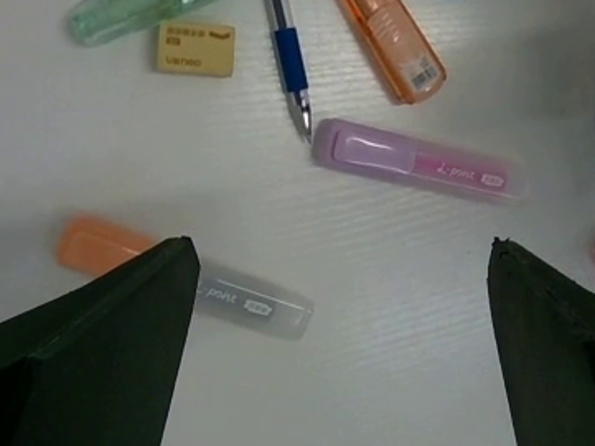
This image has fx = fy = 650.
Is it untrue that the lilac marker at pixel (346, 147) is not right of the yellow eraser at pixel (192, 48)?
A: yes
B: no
A
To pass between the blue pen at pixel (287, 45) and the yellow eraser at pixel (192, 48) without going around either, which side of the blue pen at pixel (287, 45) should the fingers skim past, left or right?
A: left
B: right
A
